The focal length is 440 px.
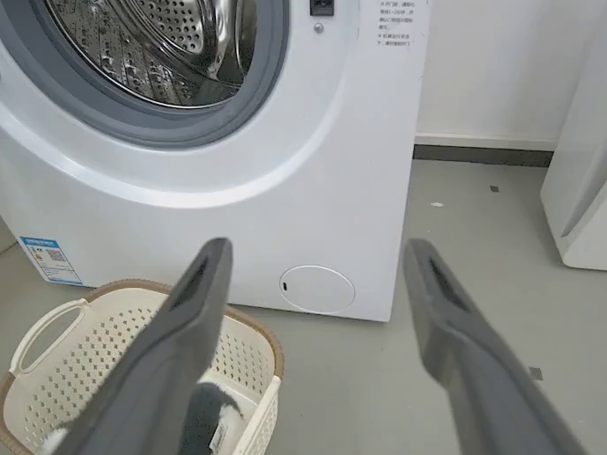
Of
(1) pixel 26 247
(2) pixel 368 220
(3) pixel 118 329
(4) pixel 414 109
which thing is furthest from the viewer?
(1) pixel 26 247

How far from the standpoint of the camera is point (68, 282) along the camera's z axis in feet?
2.509

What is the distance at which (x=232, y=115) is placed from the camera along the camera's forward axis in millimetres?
493

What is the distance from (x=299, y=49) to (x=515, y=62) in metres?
0.621

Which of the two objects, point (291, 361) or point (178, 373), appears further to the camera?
point (291, 361)

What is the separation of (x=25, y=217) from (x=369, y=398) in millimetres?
586

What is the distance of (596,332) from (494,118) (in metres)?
0.491

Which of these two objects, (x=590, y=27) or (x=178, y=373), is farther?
(x=590, y=27)

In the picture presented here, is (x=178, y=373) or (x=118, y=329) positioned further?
(x=118, y=329)

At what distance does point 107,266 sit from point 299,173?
390mm

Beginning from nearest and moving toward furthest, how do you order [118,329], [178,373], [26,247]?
[178,373]
[118,329]
[26,247]

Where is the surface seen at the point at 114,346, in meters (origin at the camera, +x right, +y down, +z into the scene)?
(-0.276, 0.173, 0.631)

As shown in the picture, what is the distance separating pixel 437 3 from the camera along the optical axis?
0.809 meters

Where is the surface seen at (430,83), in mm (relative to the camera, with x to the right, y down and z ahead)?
(269, -308, 915)

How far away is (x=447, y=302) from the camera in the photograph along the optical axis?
0.287ft

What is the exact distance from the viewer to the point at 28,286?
32.33 inches

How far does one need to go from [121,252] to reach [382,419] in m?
0.458

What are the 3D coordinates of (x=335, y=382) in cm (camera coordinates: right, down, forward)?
(4.6, 22.7, 63.6)

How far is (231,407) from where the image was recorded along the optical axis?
1.619 feet

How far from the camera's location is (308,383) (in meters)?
0.635

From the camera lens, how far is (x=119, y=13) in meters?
0.801

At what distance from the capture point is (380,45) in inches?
15.49

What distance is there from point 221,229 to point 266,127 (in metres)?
0.168
